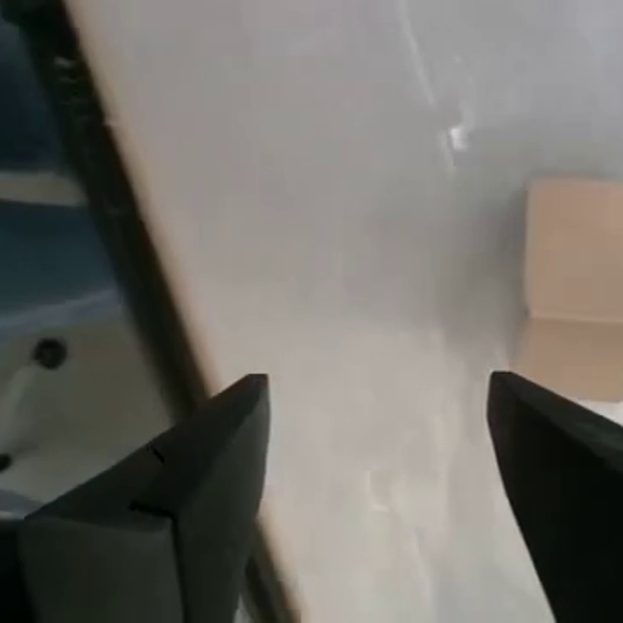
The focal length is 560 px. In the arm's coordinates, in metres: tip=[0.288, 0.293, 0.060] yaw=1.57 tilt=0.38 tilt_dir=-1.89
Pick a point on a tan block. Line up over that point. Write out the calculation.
Tan block: at (589, 279)
Spot straight below the gripper: (451, 317)
Error right in the image ~ 0.035 m
Error up in the image ~ 0.018 m
Image right, in the arm's axes = (cos(yaw), sin(yaw)) = (cos(1.57), sin(1.57)) = (0.001, 1.000)
Image up, in the arm's axes = (-sin(yaw), cos(yaw)) = (-1.000, 0.001)
Move = error right * image right + error up * image up = 0.035 * (0.001, 1.000) + 0.018 * (-1.000, 0.001) = (-0.018, 0.035) m
Target = tip + move = (0.288, 0.293) + (-0.018, 0.035) = (0.270, 0.328) m
Length of the move = sqrt((-0.018)**2 + 0.035**2) = 0.039 m
Already lined up (within 0.02 m)? 0.039 >= 0.02, so no
